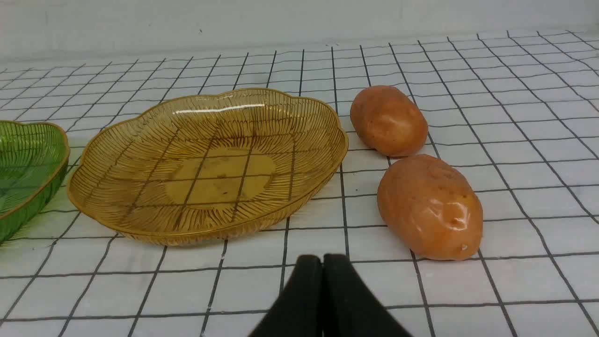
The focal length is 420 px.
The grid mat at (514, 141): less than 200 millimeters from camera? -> Nope.
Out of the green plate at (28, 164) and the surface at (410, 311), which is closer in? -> The surface at (410, 311).
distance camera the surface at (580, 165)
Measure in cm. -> 39.6 centimeters.
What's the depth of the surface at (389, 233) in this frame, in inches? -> 13.4 inches.
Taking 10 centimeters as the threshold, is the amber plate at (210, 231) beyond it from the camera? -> Yep.
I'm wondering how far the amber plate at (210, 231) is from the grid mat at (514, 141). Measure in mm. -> 320 millimeters.
